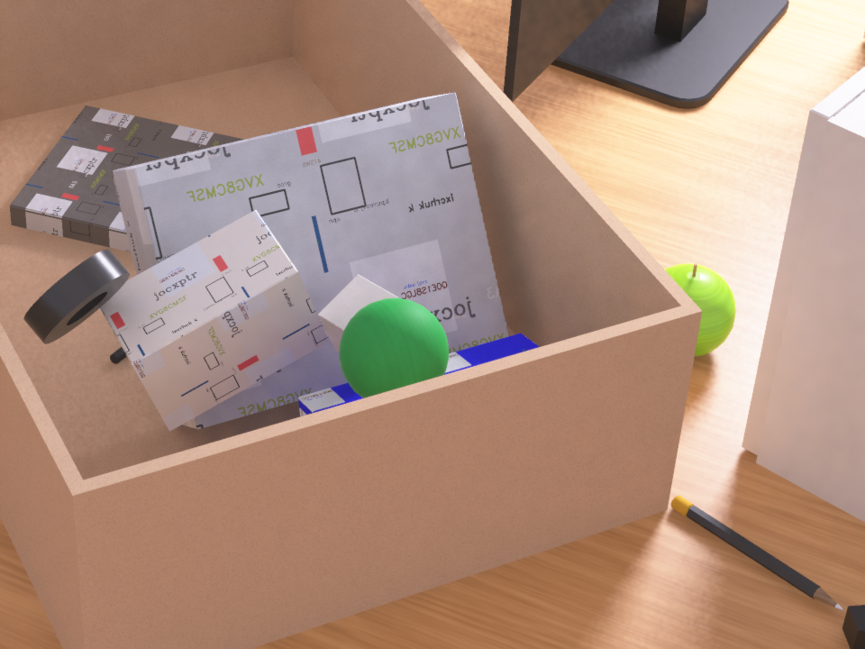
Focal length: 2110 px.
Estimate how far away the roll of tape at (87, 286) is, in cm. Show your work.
True size ≈ 6.5 cm
Edges: (34, 331), (118, 261)
Size in pixels = √((118 - 34)² + (331 - 261)²) = 109 px
Depth = focal length × true size / size in pixels = 2110 × 6.5 / 109 = 125.8 cm
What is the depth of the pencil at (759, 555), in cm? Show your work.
True size ≈ 13.3 cm
Edges: (672, 499), (842, 609)
Size in pixels = √((842 - 672)² + (609 - 499)²) = 202 px
Depth = focal length × true size / size in pixels = 2110 × 13.3 / 202 = 138.9 cm
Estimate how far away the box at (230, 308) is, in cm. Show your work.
True size ≈ 11.5 cm
Edges: (132, 364), (297, 271)
Size in pixels = √((297 - 132)² + (364 - 271)²) = 189 px
Depth = focal length × true size / size in pixels = 2110 × 11.5 / 189 = 128.4 cm
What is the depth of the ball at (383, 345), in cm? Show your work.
True size ≈ 6.4 cm
Edges: (340, 358), (443, 328)
Size in pixels = √((443 - 340)² + (358 - 328)²) = 107 px
Depth = focal length × true size / size in pixels = 2110 × 6.4 / 107 = 126.2 cm
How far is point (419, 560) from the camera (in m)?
1.300
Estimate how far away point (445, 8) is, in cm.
185.8
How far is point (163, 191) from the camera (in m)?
1.355
